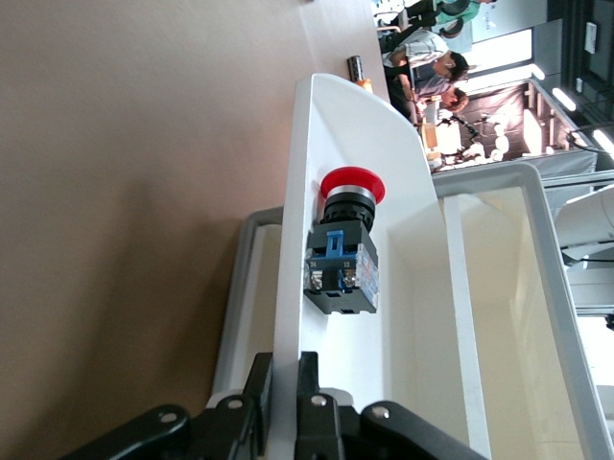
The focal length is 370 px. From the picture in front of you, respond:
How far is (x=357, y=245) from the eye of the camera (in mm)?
199

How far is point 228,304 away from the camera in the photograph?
1.215 ft

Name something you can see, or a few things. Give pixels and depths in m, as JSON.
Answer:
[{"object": "button", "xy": [344, 253], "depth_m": 0.199}, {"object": "thin white wall", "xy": [295, 240], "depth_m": 0.187}]

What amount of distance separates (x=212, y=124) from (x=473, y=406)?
13.35 inches

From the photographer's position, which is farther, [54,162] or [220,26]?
[220,26]

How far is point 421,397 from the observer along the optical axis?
12.88 inches

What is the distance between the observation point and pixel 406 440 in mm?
96

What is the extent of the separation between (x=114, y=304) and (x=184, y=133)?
0.544 ft

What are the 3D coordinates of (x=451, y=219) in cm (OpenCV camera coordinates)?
(12.4, -1.2, 32.5)

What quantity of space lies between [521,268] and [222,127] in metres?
0.365

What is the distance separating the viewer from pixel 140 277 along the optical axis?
0.914 feet

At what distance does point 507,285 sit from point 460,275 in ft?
0.701

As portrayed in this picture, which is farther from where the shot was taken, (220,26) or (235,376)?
(220,26)

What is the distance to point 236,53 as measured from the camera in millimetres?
437

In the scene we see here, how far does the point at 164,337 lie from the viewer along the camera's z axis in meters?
0.293

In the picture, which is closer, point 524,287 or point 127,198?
point 127,198

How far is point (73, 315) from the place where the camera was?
9.01 inches

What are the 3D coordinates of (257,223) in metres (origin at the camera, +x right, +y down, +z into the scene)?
(-0.057, -0.011, 0.409)
